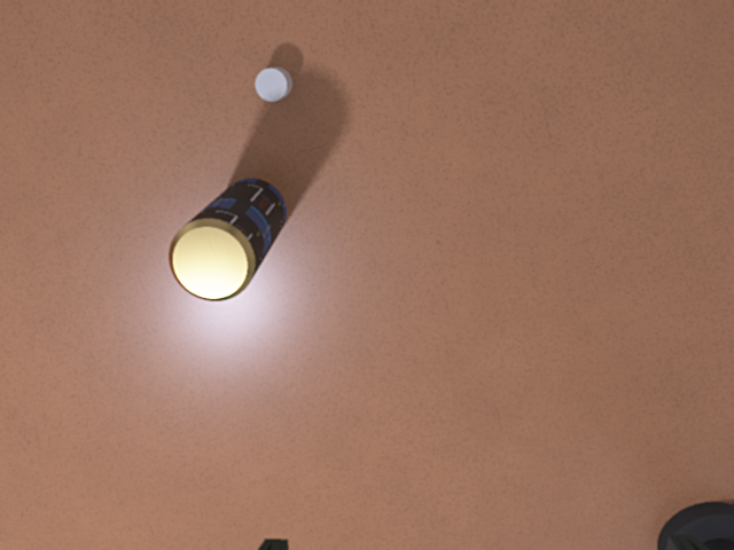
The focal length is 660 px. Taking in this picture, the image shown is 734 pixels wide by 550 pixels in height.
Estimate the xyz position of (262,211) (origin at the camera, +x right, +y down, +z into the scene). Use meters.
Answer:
(-0.072, -0.043, 0.451)

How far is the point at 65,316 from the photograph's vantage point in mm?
562

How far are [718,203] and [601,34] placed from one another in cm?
16.0

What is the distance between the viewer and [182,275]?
1.319ft

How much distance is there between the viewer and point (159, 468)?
610mm

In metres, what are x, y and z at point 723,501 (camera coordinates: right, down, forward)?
(0.322, 0.205, 0.598)

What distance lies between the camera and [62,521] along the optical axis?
634mm

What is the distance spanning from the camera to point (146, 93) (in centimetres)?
49.8

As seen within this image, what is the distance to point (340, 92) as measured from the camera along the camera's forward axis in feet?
1.616

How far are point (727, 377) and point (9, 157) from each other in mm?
612

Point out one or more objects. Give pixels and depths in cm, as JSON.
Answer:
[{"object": "cap", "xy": [273, 84], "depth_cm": 46.7}, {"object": "can", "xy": [227, 240], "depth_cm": 39.3}]

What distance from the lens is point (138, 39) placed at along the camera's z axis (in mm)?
486

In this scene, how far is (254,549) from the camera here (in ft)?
2.088

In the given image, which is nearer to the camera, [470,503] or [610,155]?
[610,155]

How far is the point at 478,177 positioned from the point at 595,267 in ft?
0.398

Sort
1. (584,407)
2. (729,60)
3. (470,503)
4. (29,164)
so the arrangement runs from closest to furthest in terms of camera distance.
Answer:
(729,60) → (29,164) → (584,407) → (470,503)

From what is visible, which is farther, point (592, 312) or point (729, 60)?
point (592, 312)

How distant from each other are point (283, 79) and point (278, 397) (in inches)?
10.66
